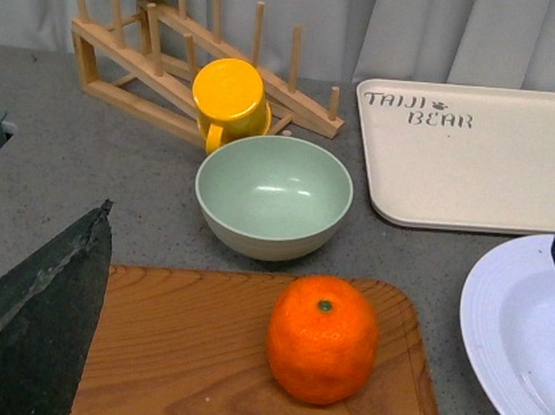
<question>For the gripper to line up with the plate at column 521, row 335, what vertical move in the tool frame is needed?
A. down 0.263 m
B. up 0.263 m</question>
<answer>A. down 0.263 m</answer>
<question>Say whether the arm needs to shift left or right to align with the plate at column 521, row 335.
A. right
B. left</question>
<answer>A. right</answer>
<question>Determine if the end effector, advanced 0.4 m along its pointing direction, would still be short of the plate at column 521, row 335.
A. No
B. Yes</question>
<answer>A. No</answer>
